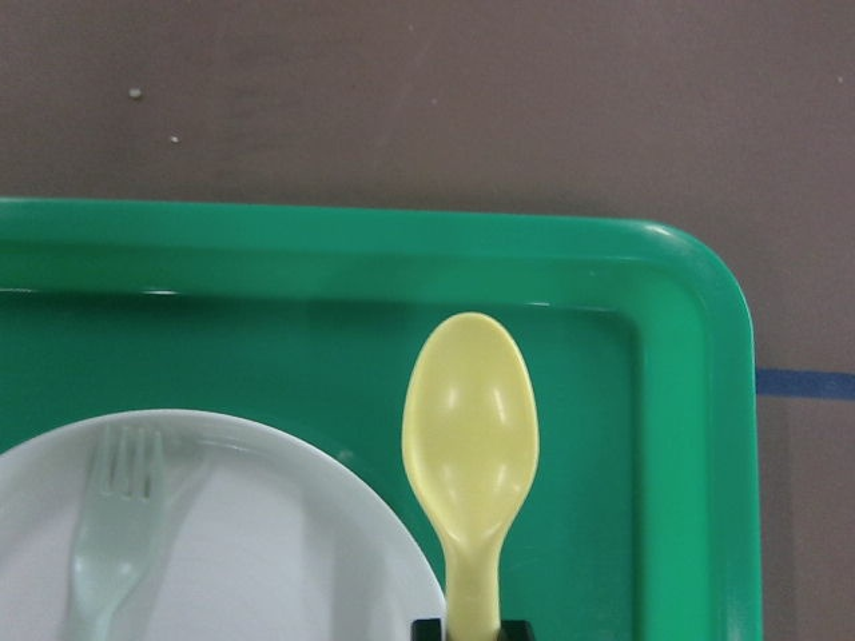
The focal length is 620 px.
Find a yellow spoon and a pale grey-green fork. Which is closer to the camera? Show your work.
Yellow spoon: pixel (470, 414), depth ≈ 15.6 cm
Pale grey-green fork: pixel (120, 528), depth ≈ 19.7 cm
Compare the depths: 15.6 < 19.7
Closer: yellow spoon
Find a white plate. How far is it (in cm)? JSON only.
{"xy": [286, 550], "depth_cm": 20.3}
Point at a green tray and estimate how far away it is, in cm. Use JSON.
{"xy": [281, 317], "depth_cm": 21.8}
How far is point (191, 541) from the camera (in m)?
0.202
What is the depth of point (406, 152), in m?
0.230
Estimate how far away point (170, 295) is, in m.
0.217
